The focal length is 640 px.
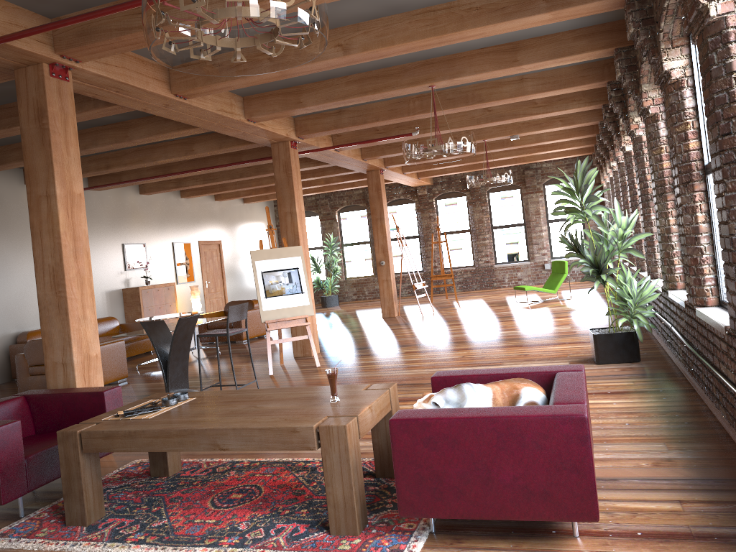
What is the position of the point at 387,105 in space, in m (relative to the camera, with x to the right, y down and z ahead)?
(0.26, -1.91, 8.59)

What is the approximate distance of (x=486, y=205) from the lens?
17417 mm

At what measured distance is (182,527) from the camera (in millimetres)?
3375

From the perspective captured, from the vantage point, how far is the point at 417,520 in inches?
124

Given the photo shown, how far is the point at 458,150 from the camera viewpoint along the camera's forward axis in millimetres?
6681

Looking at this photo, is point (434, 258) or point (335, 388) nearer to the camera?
point (335, 388)

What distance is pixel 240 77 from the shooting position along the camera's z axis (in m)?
5.99

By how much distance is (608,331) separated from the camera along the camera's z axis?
250 inches

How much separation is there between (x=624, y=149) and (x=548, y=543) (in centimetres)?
741

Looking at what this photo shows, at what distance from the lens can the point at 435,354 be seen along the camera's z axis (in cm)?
804

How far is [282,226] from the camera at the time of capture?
912 cm

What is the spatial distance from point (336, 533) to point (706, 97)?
310 cm

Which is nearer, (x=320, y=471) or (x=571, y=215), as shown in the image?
(x=320, y=471)

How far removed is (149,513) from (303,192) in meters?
13.7

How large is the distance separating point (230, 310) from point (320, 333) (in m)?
5.45

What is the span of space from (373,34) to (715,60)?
2.94 metres

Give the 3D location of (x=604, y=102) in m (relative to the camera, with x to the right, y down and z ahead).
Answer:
(3.38, -2.06, 9.11)

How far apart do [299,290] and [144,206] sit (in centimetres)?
658

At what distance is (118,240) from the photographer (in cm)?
1259

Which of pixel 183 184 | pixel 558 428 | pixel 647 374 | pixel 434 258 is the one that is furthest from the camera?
pixel 434 258

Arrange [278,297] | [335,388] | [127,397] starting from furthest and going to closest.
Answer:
[278,297] > [127,397] > [335,388]

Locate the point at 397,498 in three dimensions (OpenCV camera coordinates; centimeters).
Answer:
(13, 114, 287)

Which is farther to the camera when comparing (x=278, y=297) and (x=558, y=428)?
(x=278, y=297)
